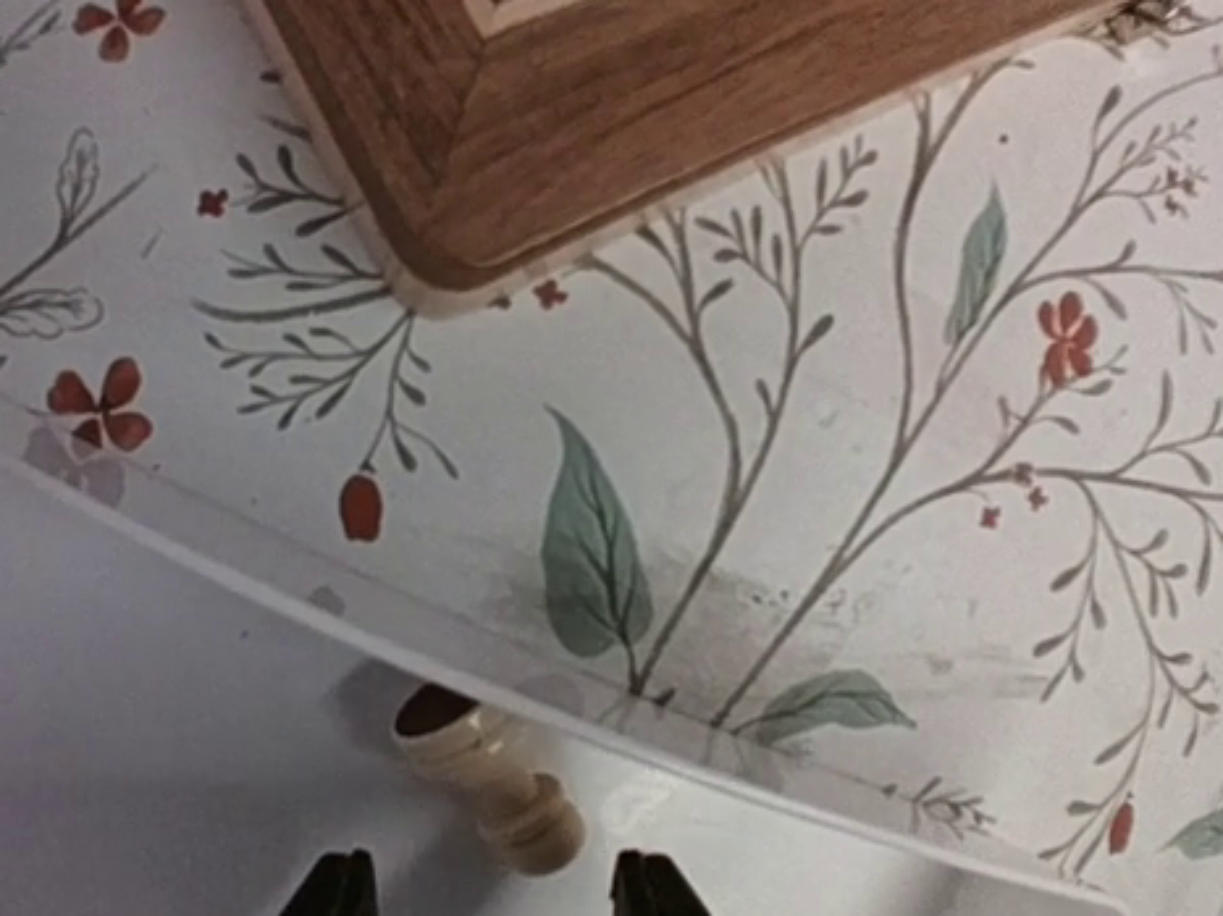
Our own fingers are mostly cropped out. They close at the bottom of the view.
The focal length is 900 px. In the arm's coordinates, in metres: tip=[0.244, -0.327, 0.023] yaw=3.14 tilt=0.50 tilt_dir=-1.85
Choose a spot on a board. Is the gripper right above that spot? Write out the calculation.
Board: pixel (515, 72)
Where the gripper would land: (486, 857)
Error right in the image ~ 0.001 m
Error up in the image ~ 0.090 m
Image right, in the arm's axes = (cos(yaw), sin(yaw)) = (cos(3.14), sin(3.14)) = (-1.000, 0.002)
Image up, in the arm's axes = (-sin(yaw), cos(yaw)) = (-0.002, -1.000)
Move = error right * image right + error up * image up = 0.001 * (-1.000, 0.002) + 0.090 * (-0.002, -1.000) = (-0.001, -0.090) m
Goal = tip + move = (0.244, -0.327) + (-0.001, -0.090) = (0.243, -0.417) m
Distance to move = sqrt((-0.001)**2 + (-0.090)**2) = 0.090 m
Lined up (within 0.02 m)? 0.090 >= 0.02, so no
